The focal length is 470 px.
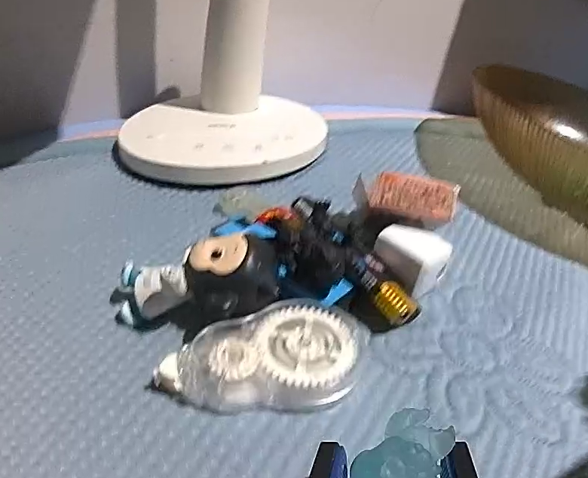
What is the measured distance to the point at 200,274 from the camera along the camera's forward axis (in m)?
0.18

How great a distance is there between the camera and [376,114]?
1.415ft

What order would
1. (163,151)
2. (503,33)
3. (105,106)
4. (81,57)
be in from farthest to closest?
(503,33)
(105,106)
(81,57)
(163,151)

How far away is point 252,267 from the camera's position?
0.579 ft

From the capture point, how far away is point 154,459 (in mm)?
140

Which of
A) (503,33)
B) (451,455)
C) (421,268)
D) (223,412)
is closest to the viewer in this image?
(451,455)

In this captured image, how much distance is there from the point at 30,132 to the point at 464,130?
409mm

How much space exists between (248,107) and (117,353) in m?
0.24

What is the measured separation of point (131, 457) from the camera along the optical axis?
0.14m

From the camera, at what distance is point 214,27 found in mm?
321

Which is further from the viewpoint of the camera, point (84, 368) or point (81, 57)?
point (81, 57)

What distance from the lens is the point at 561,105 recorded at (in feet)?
1.39

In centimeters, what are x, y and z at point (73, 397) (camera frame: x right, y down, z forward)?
(-8.9, 5.5, 15.8)

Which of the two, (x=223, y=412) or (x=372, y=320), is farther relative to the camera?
(x=372, y=320)

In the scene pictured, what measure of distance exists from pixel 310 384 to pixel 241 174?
0.16 meters

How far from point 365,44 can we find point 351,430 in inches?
14.89

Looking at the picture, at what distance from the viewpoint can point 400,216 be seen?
0.718 ft

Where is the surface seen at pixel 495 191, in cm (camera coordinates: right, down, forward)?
(14.8, -4.0, 32.3)

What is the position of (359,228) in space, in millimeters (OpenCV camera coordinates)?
(31, -5, 219)

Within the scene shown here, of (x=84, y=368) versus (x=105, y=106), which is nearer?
(x=84, y=368)

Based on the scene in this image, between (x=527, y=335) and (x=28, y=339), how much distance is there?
9.25 inches

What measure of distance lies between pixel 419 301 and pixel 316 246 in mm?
62

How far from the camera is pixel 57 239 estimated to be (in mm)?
237
